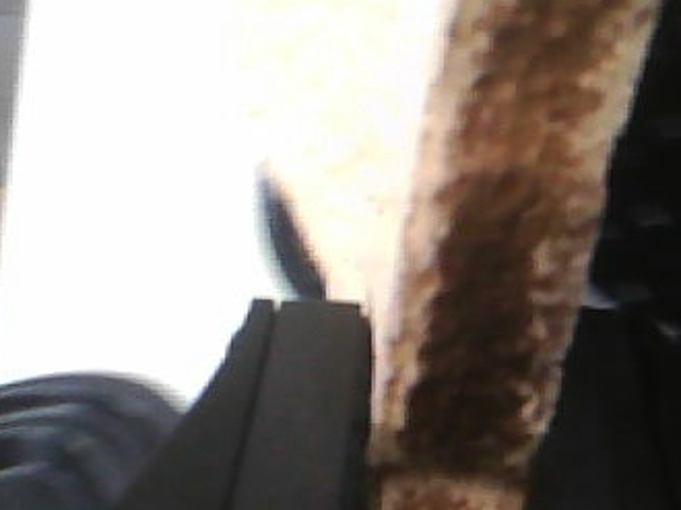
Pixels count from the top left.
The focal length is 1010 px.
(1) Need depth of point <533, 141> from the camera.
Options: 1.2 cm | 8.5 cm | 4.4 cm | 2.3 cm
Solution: 8.5 cm
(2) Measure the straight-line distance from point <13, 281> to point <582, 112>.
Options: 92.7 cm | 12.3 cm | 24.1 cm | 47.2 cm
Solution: 47.2 cm
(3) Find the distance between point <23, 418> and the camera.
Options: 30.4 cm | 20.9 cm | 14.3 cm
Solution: 20.9 cm
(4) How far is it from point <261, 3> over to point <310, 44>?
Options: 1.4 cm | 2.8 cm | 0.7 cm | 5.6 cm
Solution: 2.8 cm
